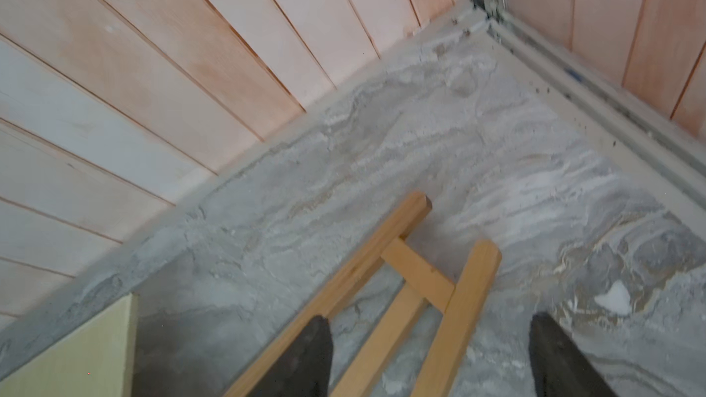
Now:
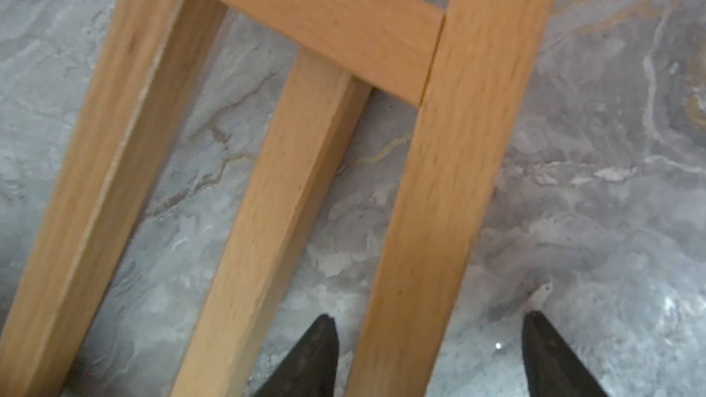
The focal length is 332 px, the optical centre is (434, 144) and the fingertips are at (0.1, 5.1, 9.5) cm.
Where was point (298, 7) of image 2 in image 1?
[412, 272]
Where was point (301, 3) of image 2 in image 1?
[413, 271]
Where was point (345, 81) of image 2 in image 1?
[420, 298]
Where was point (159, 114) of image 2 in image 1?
[346, 297]
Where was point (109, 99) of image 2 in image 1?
[335, 287]
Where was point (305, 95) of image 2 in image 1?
[404, 301]
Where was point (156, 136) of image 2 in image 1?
[344, 305]
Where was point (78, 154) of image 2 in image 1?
[312, 307]
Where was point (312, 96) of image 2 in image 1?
[406, 302]
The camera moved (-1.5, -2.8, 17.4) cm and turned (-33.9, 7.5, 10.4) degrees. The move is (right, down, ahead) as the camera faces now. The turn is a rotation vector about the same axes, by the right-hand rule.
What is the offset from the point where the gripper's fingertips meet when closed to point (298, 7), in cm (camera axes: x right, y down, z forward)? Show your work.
In image 1: (412, 272)
Lens distortion: small
Corrected for the turn = (412, 272) rotated by (33.9, -7.5, -10.4) degrees = (374, 75)
Shift in x = 374 − 298 = 76 px
Pixels from centre = 374 − 434 = -60 px
Depth = (focal length × move right − pixels from centre × move ahead) ÷ shift = (332 × (-1.5) − (-60) × 17.4) ÷ 76 = (-498 − (-1044)) ÷ 76 = 546 ÷ 76 = 7.2 cm
Right of the camera ≈ -2.9 cm
Down from the camera ≈ -2.7 cm
Offset = (right, down, depth) − fingertips = (-2.9, -2.7, 7.2) − (0.1, 5.1, 9.5) = (-3.0, -7.8, -2.3) cm
Between the fingers? no
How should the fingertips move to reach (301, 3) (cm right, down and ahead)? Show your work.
In image 1: (413, 271)
Lens distortion: small
Corrected for the turn = (413, 271) rotated by (33.9, -7.5, -10.4) degrees = (374, 74)
Shift in x = 374 − 301 = 73 px
Pixels from centre = 374 − 434 = -60 px
Depth = (focal length × move right − pixels from centre × move ahead) ÷ shift = (332 × (-1.5) − (-60) × 17.4) ÷ 73 = (-498 − (-1044)) ÷ 73 = 546 ÷ 73 = 7.5 cm
Right of the camera ≈ -3.0 cm
Down from the camera ≈ -2.9 cm
Offset = (right, down, depth) − fingertips = (-3.0, -2.9, 7.5) − (0.1, 5.1, 9.5) = (-3.1, -8.0, -2.0) cm
Between the fingers? no
